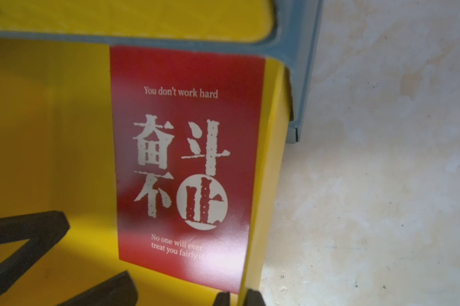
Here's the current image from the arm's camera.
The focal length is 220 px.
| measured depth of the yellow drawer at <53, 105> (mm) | 168 |
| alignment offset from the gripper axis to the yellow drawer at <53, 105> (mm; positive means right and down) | [-142, -53] |
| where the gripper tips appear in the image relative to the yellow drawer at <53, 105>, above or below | below |
